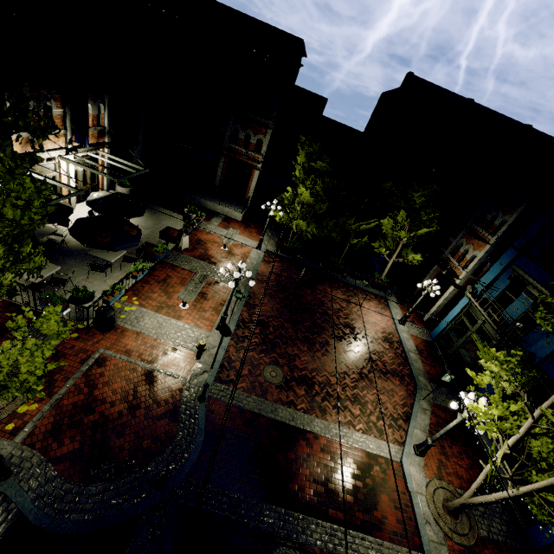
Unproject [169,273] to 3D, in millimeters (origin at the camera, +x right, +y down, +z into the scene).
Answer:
(-5608, -203, 14414)

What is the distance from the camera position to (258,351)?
12383 mm

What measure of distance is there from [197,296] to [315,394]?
7.13m

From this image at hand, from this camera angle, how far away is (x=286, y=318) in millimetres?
14945

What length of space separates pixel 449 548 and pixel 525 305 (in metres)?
10.5

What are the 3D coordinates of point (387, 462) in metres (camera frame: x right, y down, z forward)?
(4.07, 6.85, 10.23)

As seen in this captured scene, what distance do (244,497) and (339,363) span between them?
23.6ft

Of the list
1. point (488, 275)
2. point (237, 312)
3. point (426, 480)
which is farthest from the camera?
point (488, 275)

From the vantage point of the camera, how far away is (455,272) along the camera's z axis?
1869cm

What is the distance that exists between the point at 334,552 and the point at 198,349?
284 inches

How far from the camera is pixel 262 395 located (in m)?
10.7

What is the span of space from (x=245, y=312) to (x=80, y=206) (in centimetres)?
1195

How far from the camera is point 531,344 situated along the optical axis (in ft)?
39.8

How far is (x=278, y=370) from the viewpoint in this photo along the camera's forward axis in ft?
39.0

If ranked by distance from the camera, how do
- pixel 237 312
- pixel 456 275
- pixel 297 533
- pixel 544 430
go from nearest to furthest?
pixel 297 533
pixel 544 430
pixel 237 312
pixel 456 275

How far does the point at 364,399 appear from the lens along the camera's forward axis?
12273 millimetres

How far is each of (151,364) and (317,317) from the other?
9.12m

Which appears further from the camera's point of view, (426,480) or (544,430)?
(426,480)

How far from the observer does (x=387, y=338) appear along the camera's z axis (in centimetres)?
1659

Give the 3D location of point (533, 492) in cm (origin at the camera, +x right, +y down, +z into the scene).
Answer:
(688, 579, 743)

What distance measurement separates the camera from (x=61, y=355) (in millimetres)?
9219

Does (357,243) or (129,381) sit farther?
(357,243)

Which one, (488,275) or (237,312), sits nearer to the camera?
(237,312)
